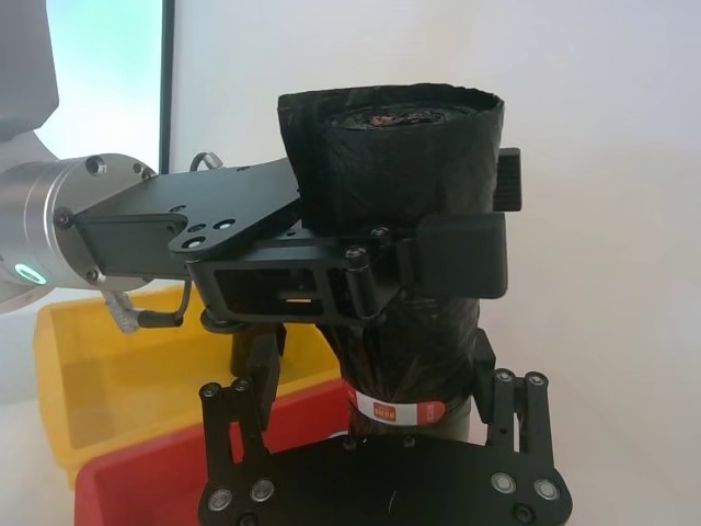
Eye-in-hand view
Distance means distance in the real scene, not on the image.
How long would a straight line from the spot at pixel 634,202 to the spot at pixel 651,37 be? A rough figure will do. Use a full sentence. Between the spot at pixel 634,202 and the spot at pixel 651,37, the distance is 9 cm.
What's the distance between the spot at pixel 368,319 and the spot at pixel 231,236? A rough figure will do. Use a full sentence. The 3D distance between the spot at pixel 368,319 and the spot at pixel 231,236 comes to 4 cm.
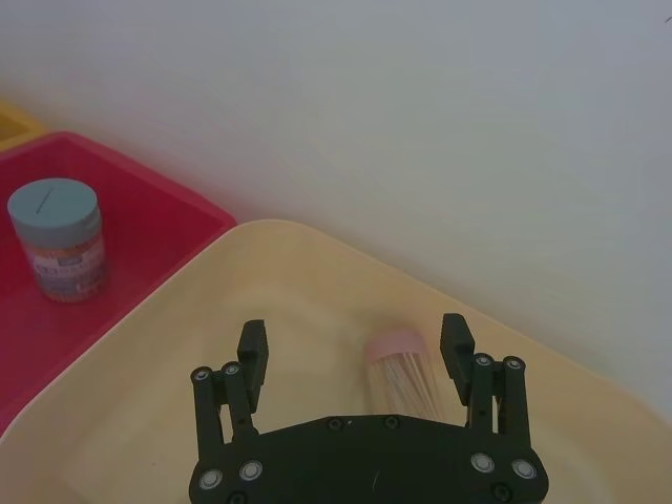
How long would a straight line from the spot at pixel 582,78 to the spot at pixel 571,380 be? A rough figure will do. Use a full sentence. Between the spot at pixel 582,78 and the spot at pixel 571,380, the distance is 20 cm.
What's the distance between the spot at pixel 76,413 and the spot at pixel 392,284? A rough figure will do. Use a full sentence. The 3D distance between the spot at pixel 76,413 and the spot at pixel 392,284 comes to 21 cm.
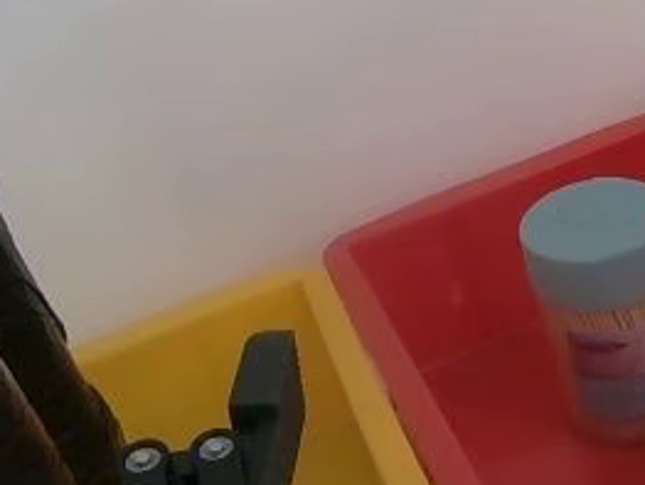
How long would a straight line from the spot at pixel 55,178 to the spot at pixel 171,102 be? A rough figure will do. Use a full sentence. Between the spot at pixel 55,178 and the spot at pixel 171,102, the distance is 5 cm.
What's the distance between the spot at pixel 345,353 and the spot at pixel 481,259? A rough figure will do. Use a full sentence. The 3D distance between the spot at pixel 345,353 and the spot at pixel 481,259 comes to 9 cm.
